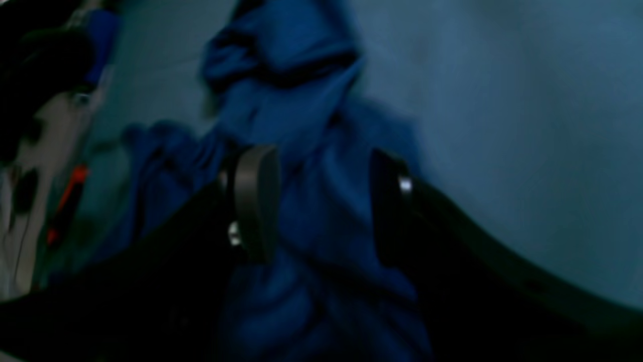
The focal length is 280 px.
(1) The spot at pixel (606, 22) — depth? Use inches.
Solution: 5.1 inches
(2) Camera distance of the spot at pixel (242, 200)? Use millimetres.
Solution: 84 millimetres
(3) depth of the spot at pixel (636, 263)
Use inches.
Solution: 4.2 inches
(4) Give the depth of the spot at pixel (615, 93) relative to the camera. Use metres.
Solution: 0.122 metres
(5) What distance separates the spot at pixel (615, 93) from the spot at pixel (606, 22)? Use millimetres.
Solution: 38 millimetres
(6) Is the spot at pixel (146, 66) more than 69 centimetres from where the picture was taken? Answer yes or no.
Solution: No
